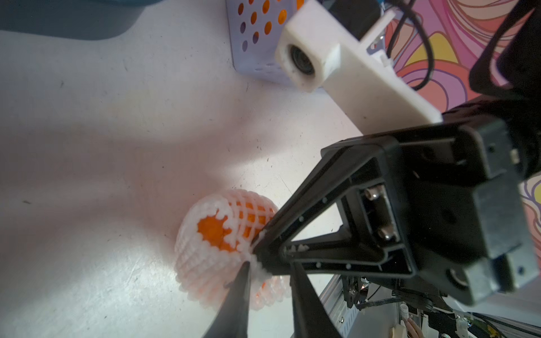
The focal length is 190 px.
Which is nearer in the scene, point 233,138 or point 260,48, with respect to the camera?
point 260,48

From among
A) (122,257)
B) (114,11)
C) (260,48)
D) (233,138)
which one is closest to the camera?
(114,11)

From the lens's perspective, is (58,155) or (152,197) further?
(152,197)

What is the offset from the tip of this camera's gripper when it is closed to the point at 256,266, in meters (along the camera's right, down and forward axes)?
(-0.009, 0.005, 0.018)

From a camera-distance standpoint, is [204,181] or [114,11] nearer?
[114,11]

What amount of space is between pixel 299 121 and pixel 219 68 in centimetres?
12.8

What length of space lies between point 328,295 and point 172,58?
1.208 feet

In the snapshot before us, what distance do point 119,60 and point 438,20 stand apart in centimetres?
70.7

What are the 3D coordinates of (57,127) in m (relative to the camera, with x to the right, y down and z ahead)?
(-0.112, -0.019, 0.098)

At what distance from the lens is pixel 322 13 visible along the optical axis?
0.09 m

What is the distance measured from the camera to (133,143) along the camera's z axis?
0.12 metres

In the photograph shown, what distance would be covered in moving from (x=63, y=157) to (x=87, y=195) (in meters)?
0.02

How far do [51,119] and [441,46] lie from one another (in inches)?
28.95

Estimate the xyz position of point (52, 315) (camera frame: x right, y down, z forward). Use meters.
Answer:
(-0.113, 0.072, 0.098)

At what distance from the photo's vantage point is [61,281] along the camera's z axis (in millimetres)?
100

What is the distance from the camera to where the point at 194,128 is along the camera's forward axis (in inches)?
5.98

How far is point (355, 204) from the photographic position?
100mm

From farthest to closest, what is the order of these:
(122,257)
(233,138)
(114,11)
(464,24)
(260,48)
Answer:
(464,24) → (233,138) → (260,48) → (122,257) → (114,11)

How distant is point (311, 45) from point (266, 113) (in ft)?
0.42

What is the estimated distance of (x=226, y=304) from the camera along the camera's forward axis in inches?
2.64

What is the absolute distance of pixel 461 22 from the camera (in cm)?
46.1

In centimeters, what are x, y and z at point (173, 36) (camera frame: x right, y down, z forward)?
(-7.3, -9.1, 14.1)

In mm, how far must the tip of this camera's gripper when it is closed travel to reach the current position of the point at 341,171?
60

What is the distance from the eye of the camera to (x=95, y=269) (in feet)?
0.36

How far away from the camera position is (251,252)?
11.5cm

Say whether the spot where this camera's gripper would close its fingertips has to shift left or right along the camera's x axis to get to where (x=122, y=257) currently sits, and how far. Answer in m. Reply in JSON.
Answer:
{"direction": "left", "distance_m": 0.094}

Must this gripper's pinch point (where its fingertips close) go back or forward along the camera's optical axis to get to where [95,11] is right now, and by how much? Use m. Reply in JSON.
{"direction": "back", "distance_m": 0.018}
